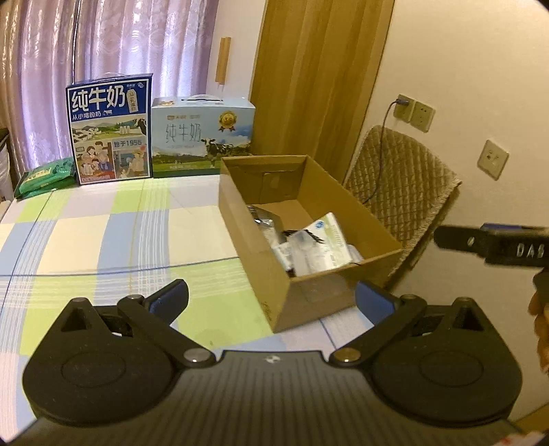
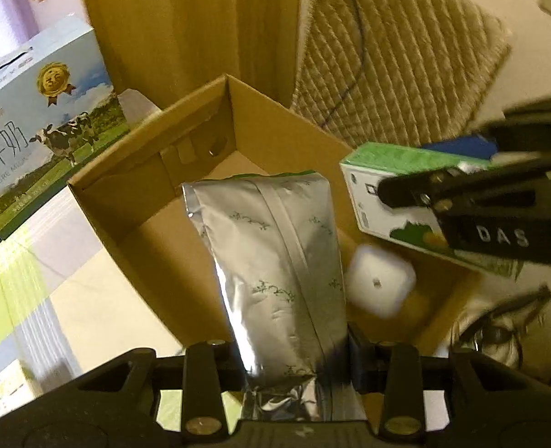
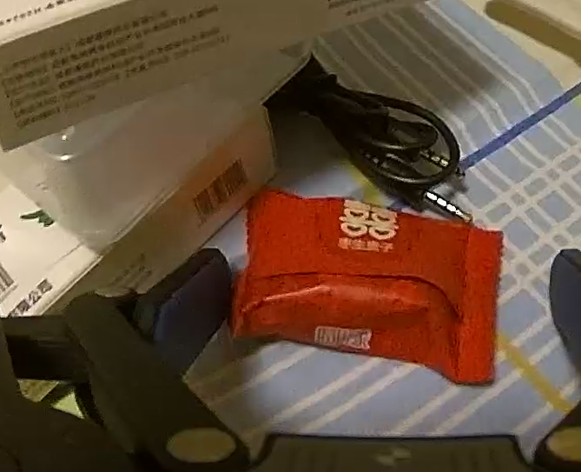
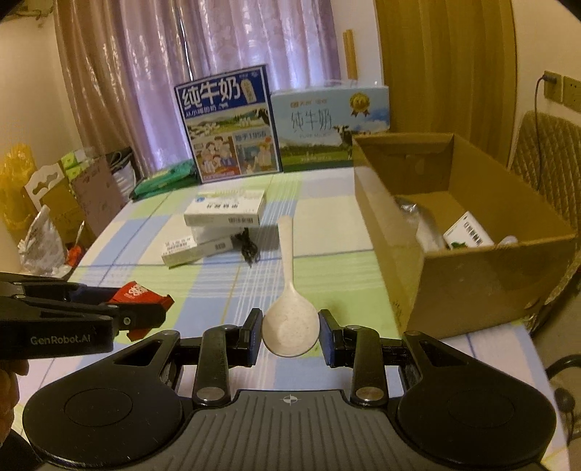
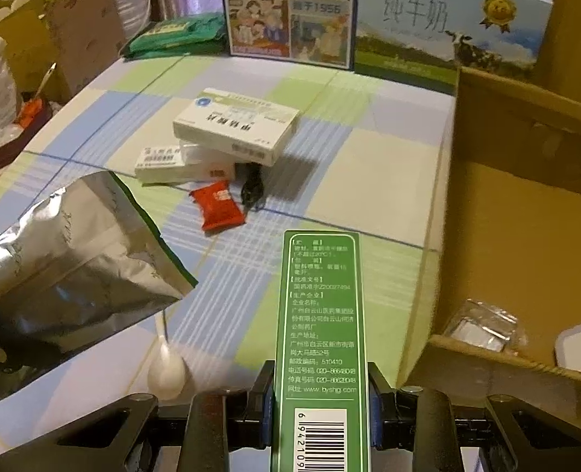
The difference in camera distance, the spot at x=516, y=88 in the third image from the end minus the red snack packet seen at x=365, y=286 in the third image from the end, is 0.05 metres.
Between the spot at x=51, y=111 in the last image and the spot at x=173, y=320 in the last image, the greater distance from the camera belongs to the spot at x=51, y=111 in the last image.
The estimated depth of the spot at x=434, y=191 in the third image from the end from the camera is 0.18 metres.
